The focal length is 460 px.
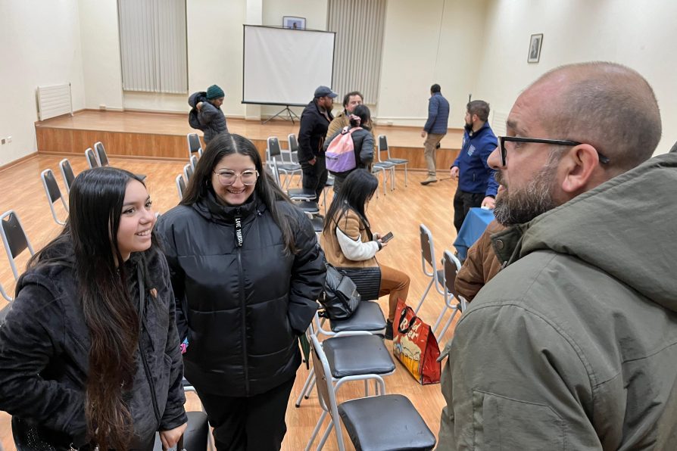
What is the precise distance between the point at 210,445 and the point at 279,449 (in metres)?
0.39

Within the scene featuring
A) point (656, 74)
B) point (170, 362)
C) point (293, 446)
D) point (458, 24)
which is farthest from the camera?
point (458, 24)

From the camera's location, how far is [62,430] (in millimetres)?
1218

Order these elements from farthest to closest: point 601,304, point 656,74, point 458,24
point 458,24
point 656,74
point 601,304

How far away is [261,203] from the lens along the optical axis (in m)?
1.82

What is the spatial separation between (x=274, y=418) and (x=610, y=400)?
4.87 feet

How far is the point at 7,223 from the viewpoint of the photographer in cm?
288

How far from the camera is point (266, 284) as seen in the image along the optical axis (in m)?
1.69

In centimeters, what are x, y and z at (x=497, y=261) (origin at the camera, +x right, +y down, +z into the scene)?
(61, 14, 177)

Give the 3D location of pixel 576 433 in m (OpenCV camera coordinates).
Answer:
(0.30, 0.26, 0.58)

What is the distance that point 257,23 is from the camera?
10375 mm

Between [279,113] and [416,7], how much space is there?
408 cm

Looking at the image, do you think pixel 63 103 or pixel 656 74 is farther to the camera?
pixel 63 103

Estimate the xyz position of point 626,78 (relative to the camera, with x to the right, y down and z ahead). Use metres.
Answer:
(0.47, -0.24, 0.76)

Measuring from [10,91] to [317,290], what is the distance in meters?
7.67

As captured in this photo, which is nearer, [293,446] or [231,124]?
[293,446]

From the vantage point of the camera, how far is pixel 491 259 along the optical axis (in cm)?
182

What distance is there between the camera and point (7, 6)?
6984 mm

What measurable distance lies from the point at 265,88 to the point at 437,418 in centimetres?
938

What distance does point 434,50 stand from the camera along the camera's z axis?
11234mm

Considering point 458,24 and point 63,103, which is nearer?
point 63,103

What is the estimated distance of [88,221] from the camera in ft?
4.06

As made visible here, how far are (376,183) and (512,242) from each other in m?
2.22
